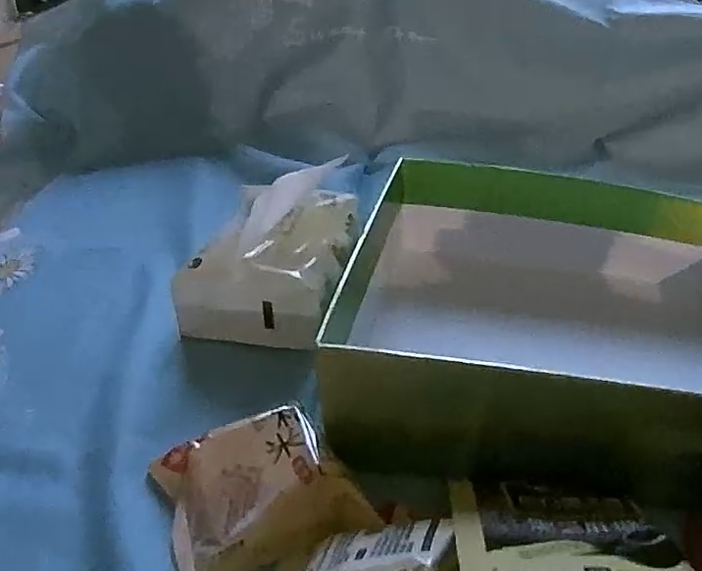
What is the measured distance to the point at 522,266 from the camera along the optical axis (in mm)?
397

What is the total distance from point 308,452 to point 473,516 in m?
0.073

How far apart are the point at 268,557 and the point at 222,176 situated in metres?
0.385

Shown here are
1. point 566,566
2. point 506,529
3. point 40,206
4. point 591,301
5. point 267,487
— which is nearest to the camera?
point 566,566

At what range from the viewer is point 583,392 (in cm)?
21.1

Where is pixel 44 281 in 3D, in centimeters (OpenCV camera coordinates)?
(-23.2, -1.3, 41.8)

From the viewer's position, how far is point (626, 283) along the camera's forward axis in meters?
0.382

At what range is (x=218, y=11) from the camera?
591 mm

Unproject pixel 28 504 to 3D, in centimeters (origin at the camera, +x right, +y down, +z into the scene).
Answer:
(-16.1, 9.8, 25.0)

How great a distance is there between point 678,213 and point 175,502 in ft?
1.132

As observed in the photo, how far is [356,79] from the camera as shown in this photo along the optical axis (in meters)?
0.585

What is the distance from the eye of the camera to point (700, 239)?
359 millimetres

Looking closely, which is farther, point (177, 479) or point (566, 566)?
point (177, 479)

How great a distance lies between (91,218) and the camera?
19.56 inches

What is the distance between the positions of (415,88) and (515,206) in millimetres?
251

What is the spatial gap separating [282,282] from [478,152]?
0.311m

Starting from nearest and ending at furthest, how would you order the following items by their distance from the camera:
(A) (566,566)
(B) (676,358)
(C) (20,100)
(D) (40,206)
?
1. (A) (566,566)
2. (B) (676,358)
3. (D) (40,206)
4. (C) (20,100)

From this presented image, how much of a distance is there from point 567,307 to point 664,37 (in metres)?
0.390

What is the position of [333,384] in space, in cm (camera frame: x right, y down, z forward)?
(-0.7, 4.0, 24.1)

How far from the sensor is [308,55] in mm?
586

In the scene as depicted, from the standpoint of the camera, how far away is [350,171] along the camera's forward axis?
507 millimetres

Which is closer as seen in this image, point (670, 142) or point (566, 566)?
point (566, 566)

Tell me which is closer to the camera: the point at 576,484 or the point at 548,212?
the point at 576,484
